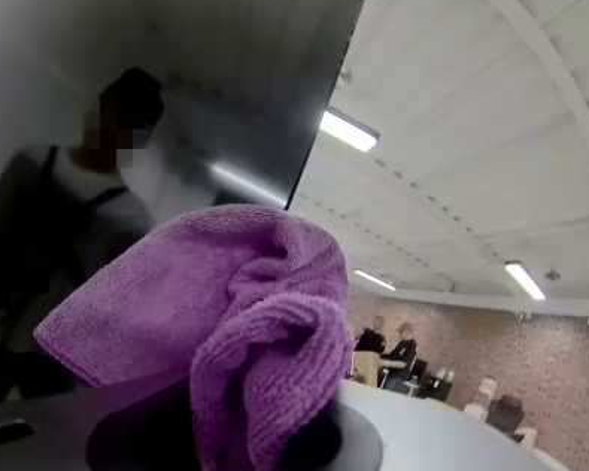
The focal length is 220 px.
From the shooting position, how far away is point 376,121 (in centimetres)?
188.7

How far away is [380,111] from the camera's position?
1764mm

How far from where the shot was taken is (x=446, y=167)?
206.7 centimetres

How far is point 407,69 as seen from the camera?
1328mm

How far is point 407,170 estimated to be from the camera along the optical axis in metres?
2.33

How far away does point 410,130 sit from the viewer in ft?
6.05

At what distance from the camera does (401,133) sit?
1911 mm

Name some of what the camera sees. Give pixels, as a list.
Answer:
- cloth (212, 312)
- screen (137, 103)

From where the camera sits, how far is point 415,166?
2.23 meters
